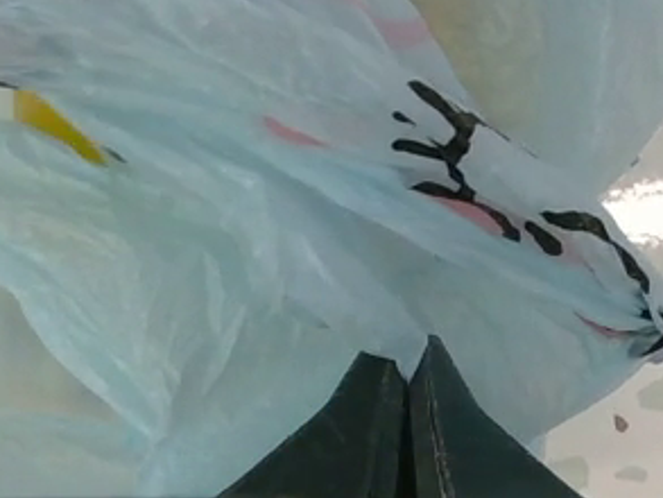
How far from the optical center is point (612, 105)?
0.661 ft

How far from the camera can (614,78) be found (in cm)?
20.1

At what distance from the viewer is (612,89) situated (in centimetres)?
20.1

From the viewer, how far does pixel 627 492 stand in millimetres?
228

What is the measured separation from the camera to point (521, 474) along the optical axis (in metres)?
0.090

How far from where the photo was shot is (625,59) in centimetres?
20.1

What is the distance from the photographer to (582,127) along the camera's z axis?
0.202 meters

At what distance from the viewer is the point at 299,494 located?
8.4cm
